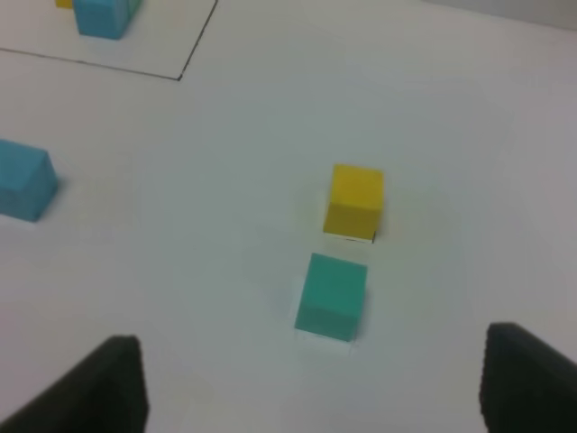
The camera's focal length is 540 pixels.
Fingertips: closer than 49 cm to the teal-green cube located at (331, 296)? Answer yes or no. yes
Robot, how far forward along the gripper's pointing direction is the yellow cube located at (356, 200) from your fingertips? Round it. approximately 11 in
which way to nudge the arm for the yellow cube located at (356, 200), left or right right
